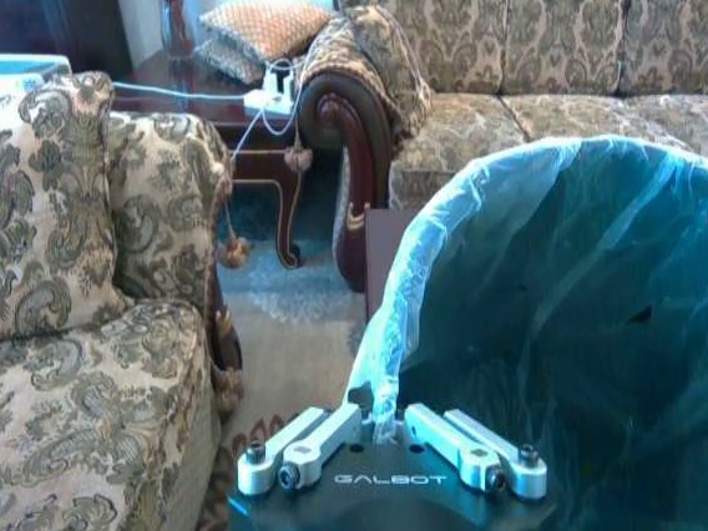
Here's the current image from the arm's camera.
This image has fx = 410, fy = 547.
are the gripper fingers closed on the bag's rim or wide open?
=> They're closed on the rim of the bag.
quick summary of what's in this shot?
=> A Galbot gripper is holding the edge of a bluish translucent liner on a large bin, in a living room with patterned sofas and a small wooden side table.
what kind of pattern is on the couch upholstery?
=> It has a paisley-like, swirling floral pattern in dark greenish tones on beige.
the spot at x=631, y=268 vs the spot at x=158, y=436, which is further away
Reply in plain English.
=> The farther one is the spot at x=158, y=436.
